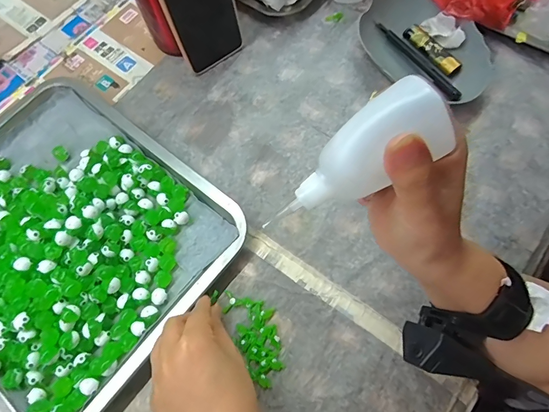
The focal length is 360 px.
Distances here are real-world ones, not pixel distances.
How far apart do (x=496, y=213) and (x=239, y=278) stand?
0.858 ft

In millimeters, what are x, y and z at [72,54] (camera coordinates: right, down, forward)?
(-257, -193, 464)

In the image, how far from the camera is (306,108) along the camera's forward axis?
416 mm

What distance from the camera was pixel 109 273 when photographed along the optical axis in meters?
0.341

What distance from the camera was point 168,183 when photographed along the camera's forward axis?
377 millimetres

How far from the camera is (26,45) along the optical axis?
470mm

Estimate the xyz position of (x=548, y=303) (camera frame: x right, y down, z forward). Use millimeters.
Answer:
(192, 68, 252)

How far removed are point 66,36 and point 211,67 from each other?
0.662ft

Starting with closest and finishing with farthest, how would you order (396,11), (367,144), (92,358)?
(367,144) → (92,358) → (396,11)

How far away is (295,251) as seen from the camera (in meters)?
0.360

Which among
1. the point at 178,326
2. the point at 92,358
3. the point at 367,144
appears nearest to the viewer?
the point at 367,144

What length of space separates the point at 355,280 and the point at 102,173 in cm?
27.4

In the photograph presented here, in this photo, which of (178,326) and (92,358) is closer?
(178,326)

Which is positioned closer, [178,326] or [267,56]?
[178,326]

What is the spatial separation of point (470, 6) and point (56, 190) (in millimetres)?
496

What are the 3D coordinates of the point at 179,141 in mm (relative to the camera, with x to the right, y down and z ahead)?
(-107, -73, 410)

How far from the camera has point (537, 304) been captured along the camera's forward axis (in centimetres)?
25.6

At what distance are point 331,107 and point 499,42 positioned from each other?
0.213m

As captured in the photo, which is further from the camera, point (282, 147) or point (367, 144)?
point (282, 147)

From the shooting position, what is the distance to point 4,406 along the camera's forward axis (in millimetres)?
306

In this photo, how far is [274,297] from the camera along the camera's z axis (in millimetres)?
345

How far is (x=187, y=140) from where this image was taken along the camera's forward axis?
1.343ft

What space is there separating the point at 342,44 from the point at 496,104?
0.191 metres
